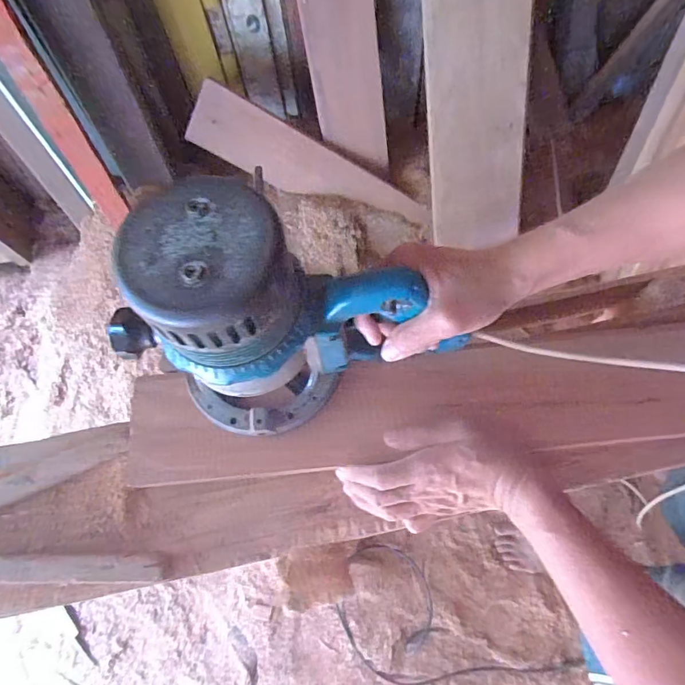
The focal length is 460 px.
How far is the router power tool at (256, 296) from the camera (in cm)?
35.0
